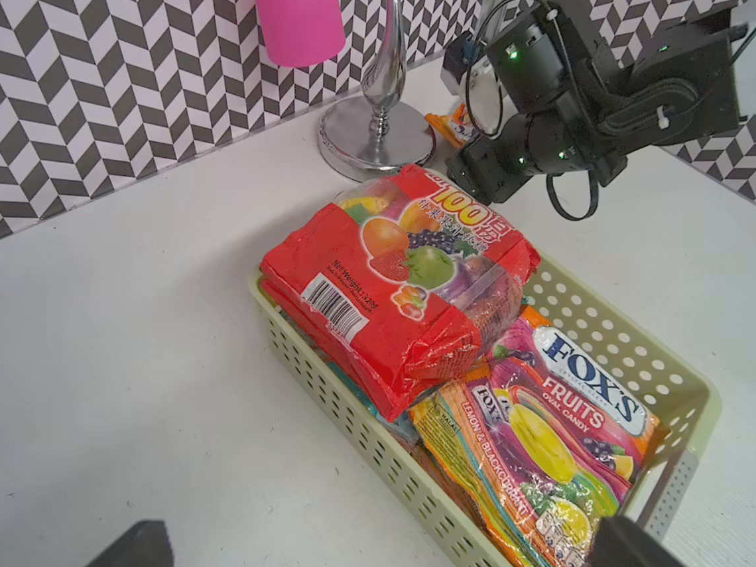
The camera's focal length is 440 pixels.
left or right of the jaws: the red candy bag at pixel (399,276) I'm going with right.
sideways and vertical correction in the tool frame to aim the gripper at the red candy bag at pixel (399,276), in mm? Shift 31 mm right and 56 mm down.
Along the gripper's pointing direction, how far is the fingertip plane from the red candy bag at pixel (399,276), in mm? About 214 mm.
